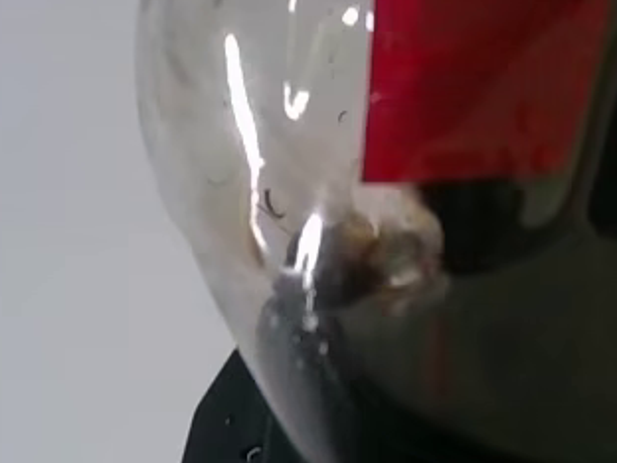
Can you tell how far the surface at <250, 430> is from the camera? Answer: roughly 71 mm
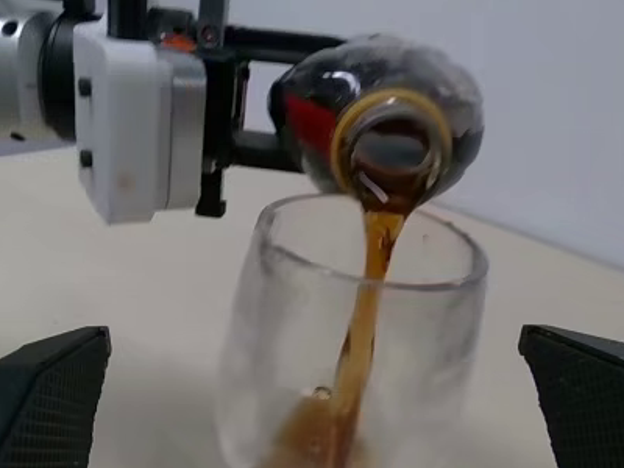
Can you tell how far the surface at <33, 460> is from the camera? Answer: roughly 66 mm
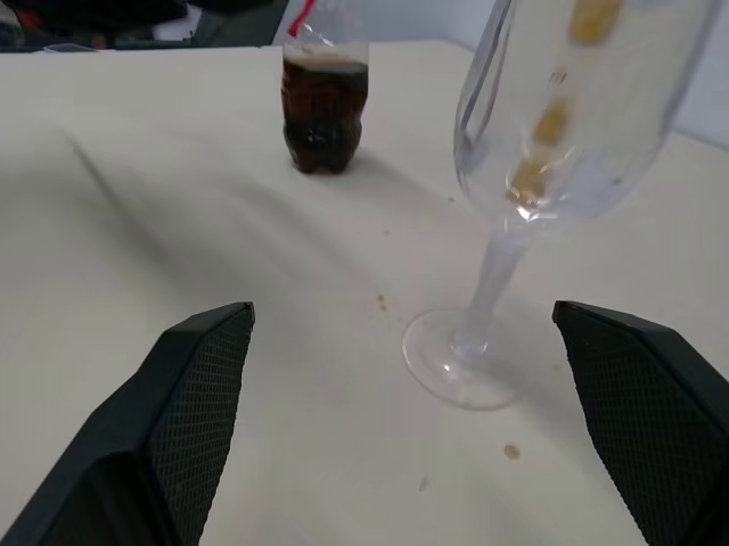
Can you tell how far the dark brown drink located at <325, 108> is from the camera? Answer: roughly 339 mm
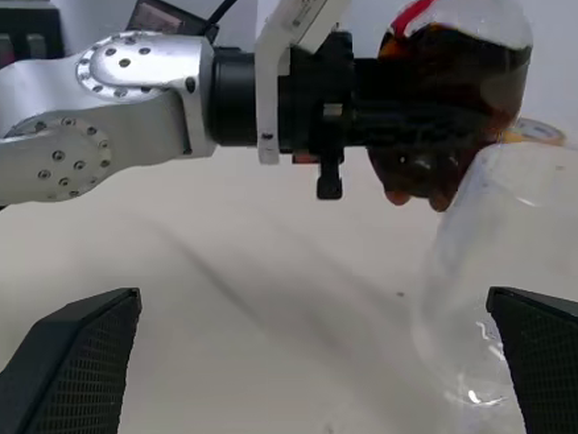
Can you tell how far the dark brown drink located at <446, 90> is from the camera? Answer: roughly 241 mm
